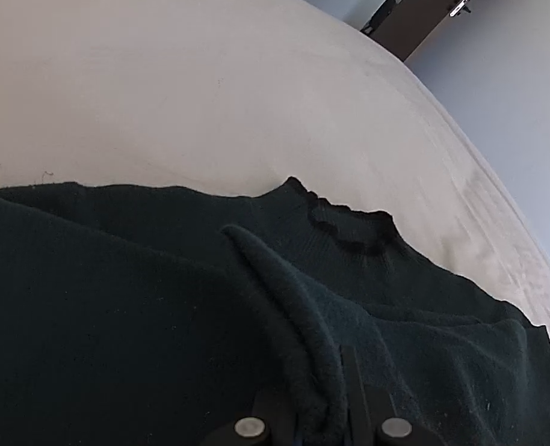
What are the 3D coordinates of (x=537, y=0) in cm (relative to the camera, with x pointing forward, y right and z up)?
(120.2, 119.0, 112.9)

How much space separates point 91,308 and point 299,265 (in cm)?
11.3

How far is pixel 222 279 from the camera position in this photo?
0.159 metres

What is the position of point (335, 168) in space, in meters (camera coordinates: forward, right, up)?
(0.319, 0.052, 0.048)

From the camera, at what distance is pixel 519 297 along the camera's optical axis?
0.357m

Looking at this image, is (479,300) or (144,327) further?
(479,300)

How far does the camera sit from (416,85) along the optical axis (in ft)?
2.953

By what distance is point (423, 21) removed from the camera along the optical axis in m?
1.700

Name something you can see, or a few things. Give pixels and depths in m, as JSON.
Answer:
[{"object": "white bed sheet", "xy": [111, 84], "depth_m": 0.234}, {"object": "dark green knitted sweater", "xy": [92, 336], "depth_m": 0.118}]

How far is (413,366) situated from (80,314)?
6.23 inches

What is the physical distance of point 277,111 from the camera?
33.5 cm

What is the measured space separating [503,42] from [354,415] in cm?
189.2

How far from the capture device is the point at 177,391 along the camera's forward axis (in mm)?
121

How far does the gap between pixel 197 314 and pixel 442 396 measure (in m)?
0.131

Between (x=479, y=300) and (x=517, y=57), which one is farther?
(x=517, y=57)

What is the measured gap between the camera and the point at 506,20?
1.355 m

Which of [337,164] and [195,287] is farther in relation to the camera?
[337,164]

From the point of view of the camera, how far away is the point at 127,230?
157 mm
